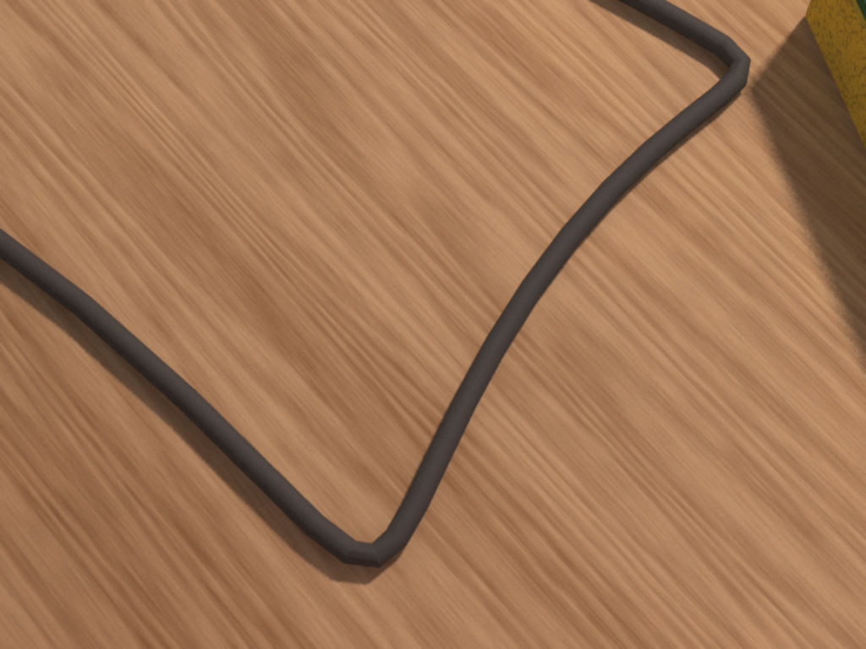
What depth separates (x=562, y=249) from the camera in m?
0.422

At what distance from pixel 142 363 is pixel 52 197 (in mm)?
58

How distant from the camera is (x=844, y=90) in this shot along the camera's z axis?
17.48 inches

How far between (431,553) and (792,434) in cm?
9.5

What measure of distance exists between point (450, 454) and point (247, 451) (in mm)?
49

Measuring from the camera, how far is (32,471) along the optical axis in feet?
1.321

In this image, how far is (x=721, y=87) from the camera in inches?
17.42

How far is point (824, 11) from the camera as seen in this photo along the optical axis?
0.443 metres

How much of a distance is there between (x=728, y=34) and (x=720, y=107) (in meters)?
0.027

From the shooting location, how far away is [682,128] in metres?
0.438

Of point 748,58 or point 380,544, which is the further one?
point 748,58

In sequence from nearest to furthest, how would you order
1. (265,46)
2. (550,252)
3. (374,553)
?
(374,553), (550,252), (265,46)

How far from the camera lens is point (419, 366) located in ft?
1.361

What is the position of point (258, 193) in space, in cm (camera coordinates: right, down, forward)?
(-4.6, -3.5, 43.5)

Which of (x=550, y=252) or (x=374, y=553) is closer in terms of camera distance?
(x=374, y=553)

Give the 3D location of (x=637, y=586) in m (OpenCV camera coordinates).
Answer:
(0.049, 0.063, 0.392)

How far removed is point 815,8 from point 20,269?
224 mm

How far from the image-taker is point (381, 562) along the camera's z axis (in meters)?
0.389

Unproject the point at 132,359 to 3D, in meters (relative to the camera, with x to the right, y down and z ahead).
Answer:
(-0.075, 0.009, 0.409)

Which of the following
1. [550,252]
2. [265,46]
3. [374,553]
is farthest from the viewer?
[265,46]

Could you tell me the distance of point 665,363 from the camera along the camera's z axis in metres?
0.416

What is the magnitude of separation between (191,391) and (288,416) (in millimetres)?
25

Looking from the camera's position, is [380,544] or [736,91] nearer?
[380,544]
